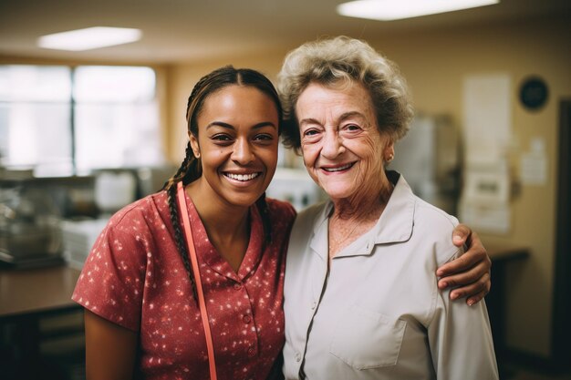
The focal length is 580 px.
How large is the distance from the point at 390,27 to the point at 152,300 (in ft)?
12.9

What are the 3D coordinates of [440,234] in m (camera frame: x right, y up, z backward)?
(0.40, -0.11, -1.48)

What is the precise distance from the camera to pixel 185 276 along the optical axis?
1573mm

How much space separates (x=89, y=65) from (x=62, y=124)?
899 millimetres

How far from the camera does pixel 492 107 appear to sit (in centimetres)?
465

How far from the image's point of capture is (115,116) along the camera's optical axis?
27.6ft

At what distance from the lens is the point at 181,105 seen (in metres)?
8.56

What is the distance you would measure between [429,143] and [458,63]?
2.57 feet

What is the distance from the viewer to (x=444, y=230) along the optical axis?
58.6 inches

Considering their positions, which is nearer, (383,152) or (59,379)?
(383,152)

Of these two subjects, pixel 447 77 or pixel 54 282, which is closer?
pixel 54 282

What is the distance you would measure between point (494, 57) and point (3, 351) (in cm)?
404

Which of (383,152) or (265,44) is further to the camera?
(265,44)

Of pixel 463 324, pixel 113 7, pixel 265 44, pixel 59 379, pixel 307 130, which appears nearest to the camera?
pixel 463 324

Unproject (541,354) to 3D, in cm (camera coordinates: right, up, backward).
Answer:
(199, -128, -447)

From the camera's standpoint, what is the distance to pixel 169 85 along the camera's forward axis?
28.6 ft

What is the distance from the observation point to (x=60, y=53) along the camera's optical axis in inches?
272

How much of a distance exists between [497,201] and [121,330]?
3809 millimetres

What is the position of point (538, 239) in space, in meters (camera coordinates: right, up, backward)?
(1.94, -0.38, -4.43)

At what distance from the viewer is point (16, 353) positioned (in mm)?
2912

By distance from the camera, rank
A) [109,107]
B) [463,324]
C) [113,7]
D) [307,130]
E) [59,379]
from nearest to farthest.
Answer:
1. [463,324]
2. [307,130]
3. [59,379]
4. [113,7]
5. [109,107]

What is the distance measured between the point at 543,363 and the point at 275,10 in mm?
3354

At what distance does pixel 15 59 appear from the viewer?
7.32 m
